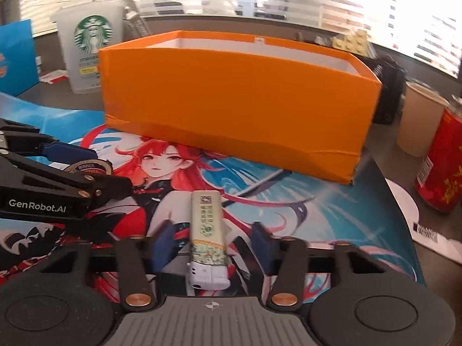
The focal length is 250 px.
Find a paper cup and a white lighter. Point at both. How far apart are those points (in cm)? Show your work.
Paper cup: at (420, 120), depth ≈ 24.8 cm
White lighter: at (209, 237), depth ≈ 14.6 cm
Difference across the image ≈ 31.0 cm
Depth difference = 24.8 - 14.6 = 10.2 cm
Distance = √(difference across the image² + depth difference²) = √(31.0² + 10.2²) = 32.6 cm
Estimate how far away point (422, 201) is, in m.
0.198
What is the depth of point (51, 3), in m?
0.529
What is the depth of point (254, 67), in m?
0.190
